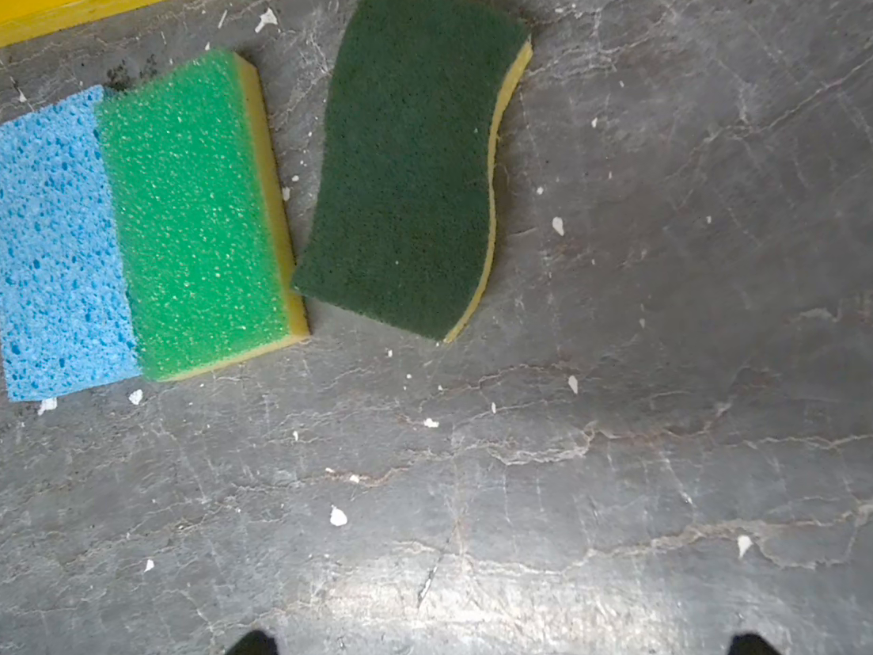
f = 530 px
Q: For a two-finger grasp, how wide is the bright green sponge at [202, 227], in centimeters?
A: The bright green sponge at [202, 227]: about 7.0 cm.
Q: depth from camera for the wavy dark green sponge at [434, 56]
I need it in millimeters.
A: 190 mm, roughly.
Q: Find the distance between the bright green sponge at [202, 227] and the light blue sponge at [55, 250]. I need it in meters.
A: The distance is about 0.084 m.
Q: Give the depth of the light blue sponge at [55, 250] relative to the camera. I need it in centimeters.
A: That's 23.9 cm.
